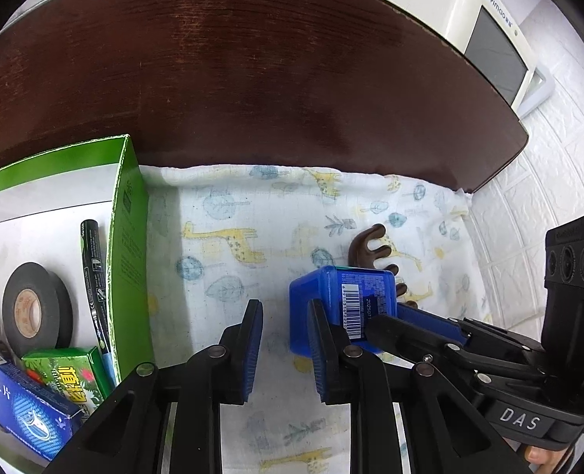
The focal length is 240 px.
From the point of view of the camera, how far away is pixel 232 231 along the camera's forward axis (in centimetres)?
17.8

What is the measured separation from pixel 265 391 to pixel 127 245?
12.7cm

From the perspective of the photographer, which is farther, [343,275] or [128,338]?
[343,275]

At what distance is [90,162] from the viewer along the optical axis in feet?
0.36

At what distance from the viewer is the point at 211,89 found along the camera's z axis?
0.11 metres

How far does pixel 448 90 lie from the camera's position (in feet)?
0.42

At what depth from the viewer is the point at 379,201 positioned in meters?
0.23

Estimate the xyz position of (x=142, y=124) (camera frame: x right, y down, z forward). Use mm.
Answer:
(-92, -71, 115)

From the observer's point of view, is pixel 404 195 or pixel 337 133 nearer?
pixel 337 133

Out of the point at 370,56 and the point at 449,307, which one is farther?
the point at 449,307

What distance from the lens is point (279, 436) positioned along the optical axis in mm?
125

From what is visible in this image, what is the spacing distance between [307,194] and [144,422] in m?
0.20

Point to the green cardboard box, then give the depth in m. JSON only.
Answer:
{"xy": [128, 259], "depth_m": 0.105}

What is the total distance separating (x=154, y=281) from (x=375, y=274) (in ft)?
0.47

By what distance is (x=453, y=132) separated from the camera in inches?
6.87

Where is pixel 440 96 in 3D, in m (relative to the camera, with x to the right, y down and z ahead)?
(0.114, -0.109, 0.134)

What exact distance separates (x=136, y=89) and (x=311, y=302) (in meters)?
0.15

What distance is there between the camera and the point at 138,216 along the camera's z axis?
0.13 meters
